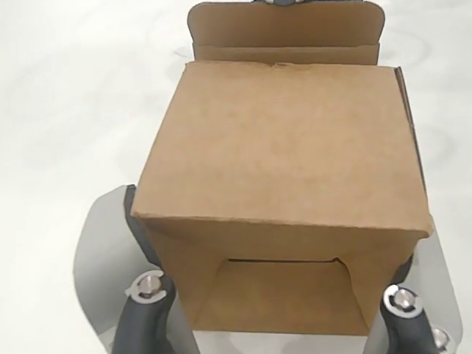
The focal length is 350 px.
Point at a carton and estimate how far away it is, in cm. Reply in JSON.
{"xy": [282, 156], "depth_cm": 10.4}
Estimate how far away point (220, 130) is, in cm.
11.3
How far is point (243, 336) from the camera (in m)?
0.152
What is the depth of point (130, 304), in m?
0.080
